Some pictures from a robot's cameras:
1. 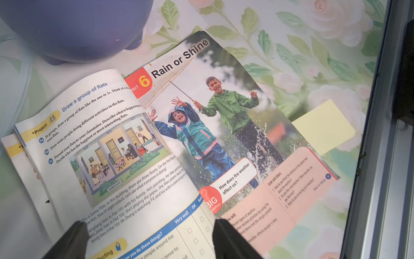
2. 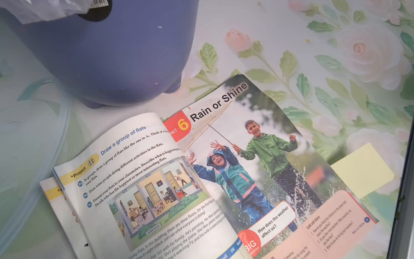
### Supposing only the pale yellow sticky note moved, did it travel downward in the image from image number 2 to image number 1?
No

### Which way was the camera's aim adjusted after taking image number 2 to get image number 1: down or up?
Down

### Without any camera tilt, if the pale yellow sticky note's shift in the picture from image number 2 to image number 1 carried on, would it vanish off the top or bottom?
Top

